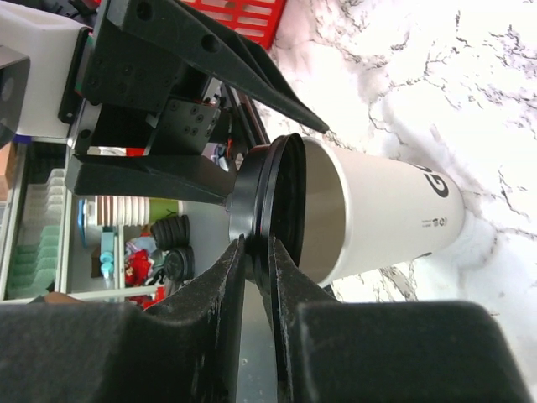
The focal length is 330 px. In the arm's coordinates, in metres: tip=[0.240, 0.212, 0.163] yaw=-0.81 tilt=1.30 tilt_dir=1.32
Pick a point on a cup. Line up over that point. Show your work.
Cup: pixel (379, 211)
Going straight down, the gripper lands at: (304, 245)
Offset right in the image ≈ 0.017 m
Offset up in the image ≈ 0.015 m
Image right, in the arm's axes = (cos(yaw), sin(yaw)) = (cos(-0.81), sin(-0.81)) = (0.689, -0.724)
Image up, in the arm's axes = (-sin(yaw), cos(yaw)) = (0.724, 0.689)
Move = offset right × image right + offset up × image up = 0.017 × (0.689, -0.724) + 0.015 × (0.724, 0.689) = (0.023, -0.002) m
Goal = tip + move = (0.240, 0.212) + (0.023, -0.002) = (0.263, 0.210) m
Length of the move = √(0.023² + (-0.002)²) = 0.023 m
Lined up already (within 0.02 m)? 0.023 ≥ 0.02, so no
